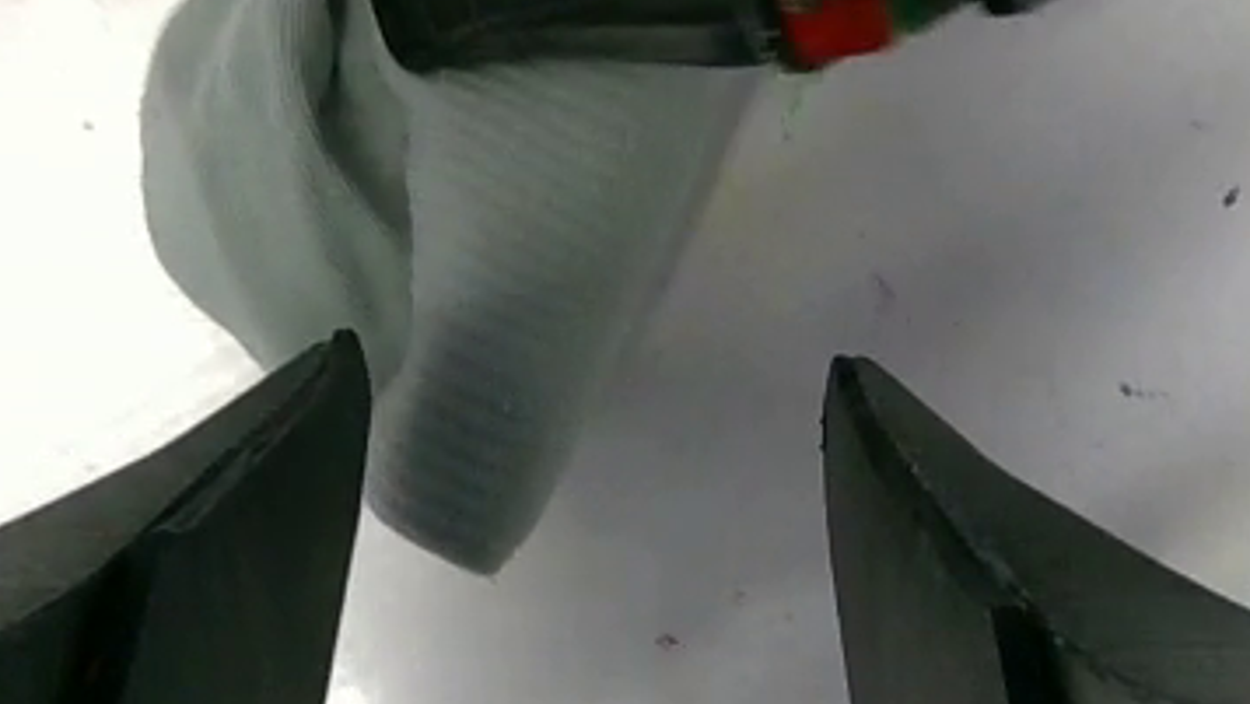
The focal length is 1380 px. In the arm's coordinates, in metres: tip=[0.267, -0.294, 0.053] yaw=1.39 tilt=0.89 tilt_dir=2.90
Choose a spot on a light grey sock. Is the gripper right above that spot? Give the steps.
Light grey sock: at (481, 218)
Where the gripper would land: (592, 368)
Gap right in the picture ≈ -0.013 m
Gap up in the picture ≈ 0.018 m
Picture right, in the arm's axes = (cos(yaw), sin(yaw)) = (cos(1.39), sin(1.39)) = (0.180, 0.984)
Picture up, in the arm's axes = (-sin(yaw), cos(yaw)) = (-0.984, 0.180)
Move = gap right · picture right + gap up · picture up = -0.013 · (0.180, 0.984) + 0.018 · (-0.984, 0.180) = (-0.020, -0.010) m
New position = tip + move = (0.267, -0.294) + (-0.020, -0.010) = (0.247, -0.304) m
Length of the move = √((-0.020)² + (-0.010)²) = 0.022 m
Lined up (within 0.02 m)? 0.022 ≥ 0.02, so no
